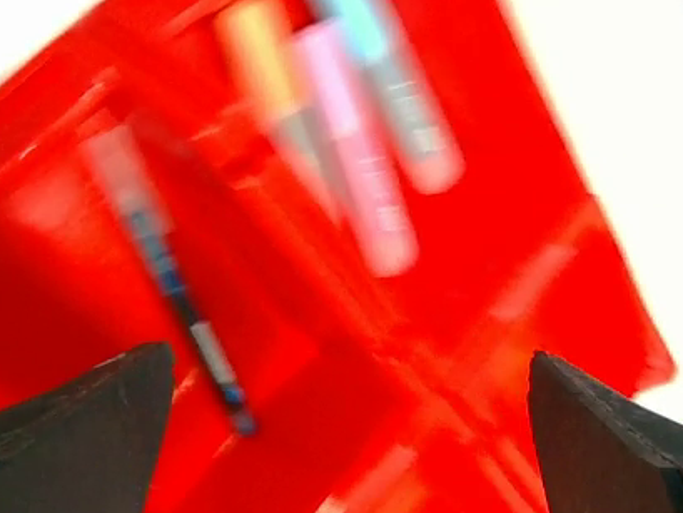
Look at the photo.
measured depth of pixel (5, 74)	238 mm
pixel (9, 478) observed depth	85 mm
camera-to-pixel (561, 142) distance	285 mm
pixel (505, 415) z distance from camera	286 mm
